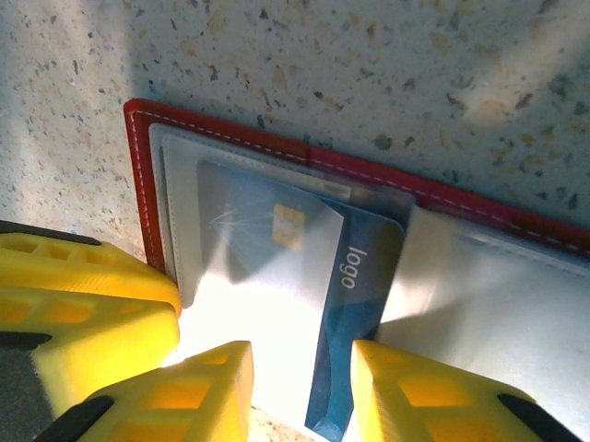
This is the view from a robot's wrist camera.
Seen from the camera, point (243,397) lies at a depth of 8.1 centimetres.
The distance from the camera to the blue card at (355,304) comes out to 8.8 centimetres.
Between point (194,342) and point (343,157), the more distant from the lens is point (194,342).
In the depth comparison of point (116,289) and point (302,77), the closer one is point (302,77).
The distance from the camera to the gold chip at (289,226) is 8.9 centimetres.
